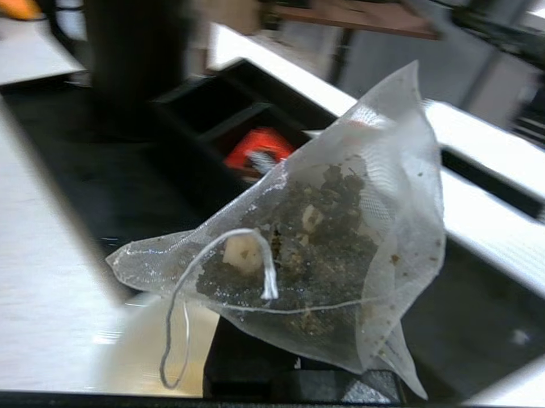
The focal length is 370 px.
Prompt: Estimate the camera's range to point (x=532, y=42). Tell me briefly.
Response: Point (x=532, y=42) lies at roughly 1055mm from the camera.

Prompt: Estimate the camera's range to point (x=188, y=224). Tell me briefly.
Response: Point (x=188, y=224) lies at roughly 362mm from the camera.

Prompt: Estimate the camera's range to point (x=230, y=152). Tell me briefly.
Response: Point (x=230, y=152) lies at roughly 382mm from the camera.

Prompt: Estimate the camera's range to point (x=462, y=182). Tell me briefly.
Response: Point (x=462, y=182) lies at roughly 184mm from the camera.

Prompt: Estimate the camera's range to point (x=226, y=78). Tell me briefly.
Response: Point (x=226, y=78) lies at roughly 408mm from the camera.

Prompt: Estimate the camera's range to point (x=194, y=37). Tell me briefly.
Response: Point (x=194, y=37) lies at roughly 414mm from the camera.

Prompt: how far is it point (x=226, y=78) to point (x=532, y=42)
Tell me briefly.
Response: Point (x=226, y=78) and point (x=532, y=42) are 1058mm apart.

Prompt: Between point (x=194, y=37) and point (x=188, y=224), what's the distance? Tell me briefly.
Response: The direct distance between point (x=194, y=37) and point (x=188, y=224) works out to 217mm.

